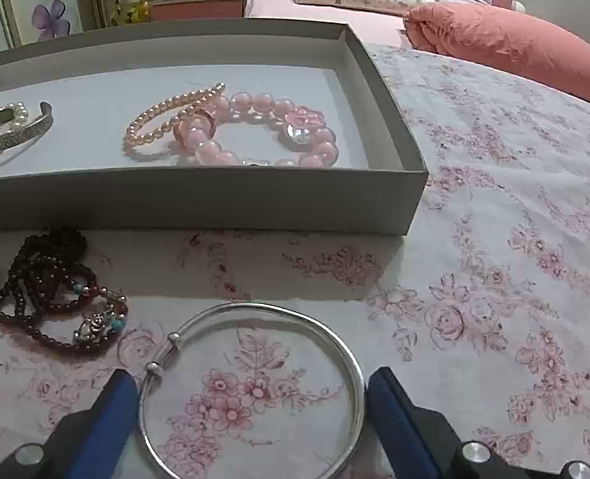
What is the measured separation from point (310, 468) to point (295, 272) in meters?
0.074

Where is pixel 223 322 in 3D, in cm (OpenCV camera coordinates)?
(-2.5, 2.9, 13.3)

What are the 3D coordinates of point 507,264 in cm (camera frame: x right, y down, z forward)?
(9.9, 0.9, 16.4)

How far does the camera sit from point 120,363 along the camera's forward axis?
118mm

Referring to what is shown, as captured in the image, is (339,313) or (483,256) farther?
(483,256)

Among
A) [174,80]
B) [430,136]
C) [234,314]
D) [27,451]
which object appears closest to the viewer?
[27,451]

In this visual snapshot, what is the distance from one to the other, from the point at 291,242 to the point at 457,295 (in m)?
0.072

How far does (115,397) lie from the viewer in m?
0.090

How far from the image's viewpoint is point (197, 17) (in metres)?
1.645

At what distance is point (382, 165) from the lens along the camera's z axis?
19.1 cm

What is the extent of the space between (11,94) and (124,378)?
11.93 inches

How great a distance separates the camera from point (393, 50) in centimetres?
34.3

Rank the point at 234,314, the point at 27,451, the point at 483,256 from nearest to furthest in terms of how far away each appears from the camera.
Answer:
the point at 27,451 < the point at 234,314 < the point at 483,256

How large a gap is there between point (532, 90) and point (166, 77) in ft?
1.161

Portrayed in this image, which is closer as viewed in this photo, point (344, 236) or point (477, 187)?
point (344, 236)

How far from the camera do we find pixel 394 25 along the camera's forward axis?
4.525 ft

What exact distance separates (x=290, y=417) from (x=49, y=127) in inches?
9.03

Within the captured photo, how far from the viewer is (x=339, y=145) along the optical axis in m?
0.211

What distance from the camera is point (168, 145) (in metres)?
0.202

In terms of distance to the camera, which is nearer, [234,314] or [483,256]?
[234,314]

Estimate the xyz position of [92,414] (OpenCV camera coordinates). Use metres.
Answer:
(-0.049, 0.042, 0.080)

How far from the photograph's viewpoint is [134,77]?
26.6 cm

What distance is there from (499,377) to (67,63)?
367 mm
